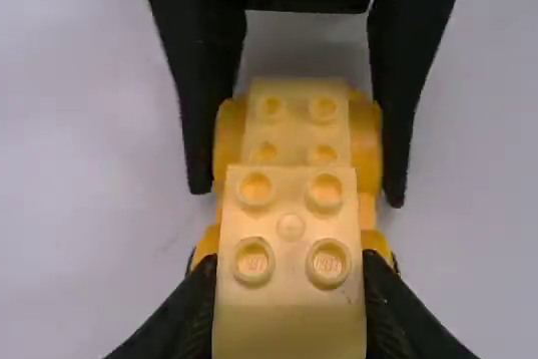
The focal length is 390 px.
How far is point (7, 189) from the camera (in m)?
0.157
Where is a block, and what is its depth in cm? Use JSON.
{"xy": [291, 301], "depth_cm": 8.4}
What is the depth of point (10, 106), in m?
0.177
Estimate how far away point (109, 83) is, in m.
0.181
